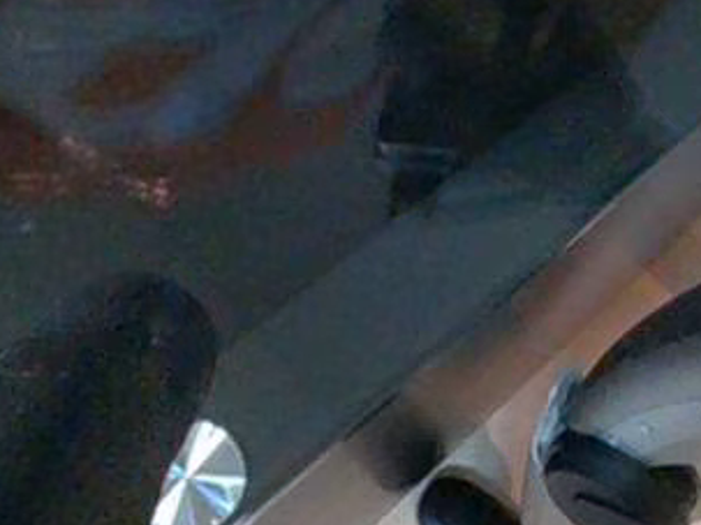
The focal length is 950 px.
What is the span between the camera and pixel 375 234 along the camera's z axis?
0.820ft

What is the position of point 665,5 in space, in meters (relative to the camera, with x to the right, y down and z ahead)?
(0.098, -0.080, 0.289)

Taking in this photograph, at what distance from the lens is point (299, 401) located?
9.01 inches

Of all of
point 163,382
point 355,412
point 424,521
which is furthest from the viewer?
point 424,521

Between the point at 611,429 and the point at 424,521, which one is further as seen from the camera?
the point at 424,521

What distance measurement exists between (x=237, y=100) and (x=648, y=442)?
0.289 meters

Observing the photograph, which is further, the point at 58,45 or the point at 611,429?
the point at 611,429

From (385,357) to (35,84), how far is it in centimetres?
12.0

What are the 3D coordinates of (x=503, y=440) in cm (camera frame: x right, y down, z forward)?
(12.6, 14.7, 76.9)

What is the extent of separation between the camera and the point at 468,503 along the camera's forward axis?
0.743 m

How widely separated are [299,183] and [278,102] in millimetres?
26

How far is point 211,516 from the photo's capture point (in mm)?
213

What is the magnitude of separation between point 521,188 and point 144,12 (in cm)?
11.8

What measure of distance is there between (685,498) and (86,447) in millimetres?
449

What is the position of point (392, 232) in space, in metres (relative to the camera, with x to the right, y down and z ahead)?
(0.011, -0.008, 0.251)

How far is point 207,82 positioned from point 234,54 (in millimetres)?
12

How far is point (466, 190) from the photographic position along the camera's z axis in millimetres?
257

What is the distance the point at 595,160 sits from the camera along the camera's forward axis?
26.4 cm

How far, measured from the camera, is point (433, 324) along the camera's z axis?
0.788 ft

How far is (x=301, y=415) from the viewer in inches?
8.95

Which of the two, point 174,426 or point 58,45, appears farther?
point 58,45

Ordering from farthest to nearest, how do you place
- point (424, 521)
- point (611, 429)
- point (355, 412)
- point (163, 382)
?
point (424, 521) > point (611, 429) > point (355, 412) > point (163, 382)

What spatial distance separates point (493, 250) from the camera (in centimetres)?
25.1
